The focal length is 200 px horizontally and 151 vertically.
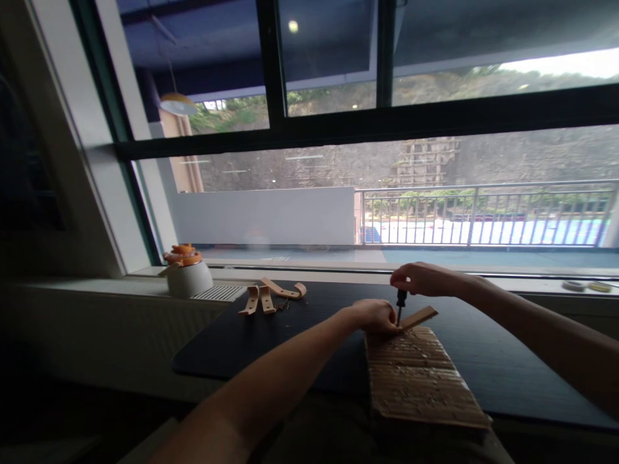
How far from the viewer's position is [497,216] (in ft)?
9.000

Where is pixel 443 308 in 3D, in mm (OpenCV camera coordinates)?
(328, 248, 471)

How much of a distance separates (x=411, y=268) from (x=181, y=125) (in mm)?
4554

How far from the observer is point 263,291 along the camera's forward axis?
0.605 meters

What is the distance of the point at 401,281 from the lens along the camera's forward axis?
13.17 inches

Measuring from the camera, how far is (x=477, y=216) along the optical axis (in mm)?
2741

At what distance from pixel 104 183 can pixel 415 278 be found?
112.3cm

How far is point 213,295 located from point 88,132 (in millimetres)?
869

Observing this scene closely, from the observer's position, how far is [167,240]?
42.31 inches

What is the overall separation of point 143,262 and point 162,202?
38.5 cm

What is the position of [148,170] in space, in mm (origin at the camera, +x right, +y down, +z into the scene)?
(-731, -374, 967)

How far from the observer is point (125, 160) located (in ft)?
2.782

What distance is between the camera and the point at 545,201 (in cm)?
267.9

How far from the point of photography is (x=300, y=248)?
42.00 inches

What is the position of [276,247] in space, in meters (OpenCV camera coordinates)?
(-0.178, 0.114, 1.144)

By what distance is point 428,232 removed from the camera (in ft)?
9.681
